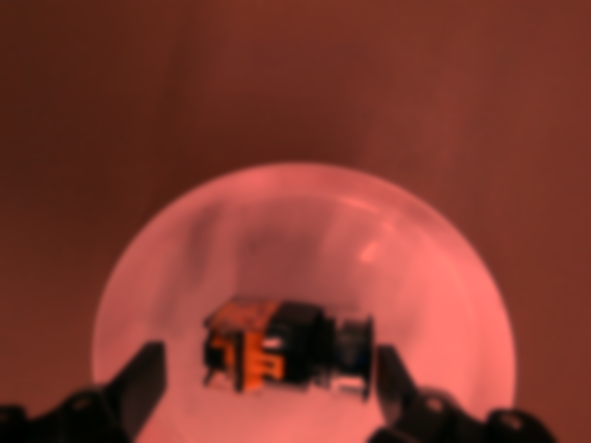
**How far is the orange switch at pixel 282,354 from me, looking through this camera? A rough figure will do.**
Around 5 inches.

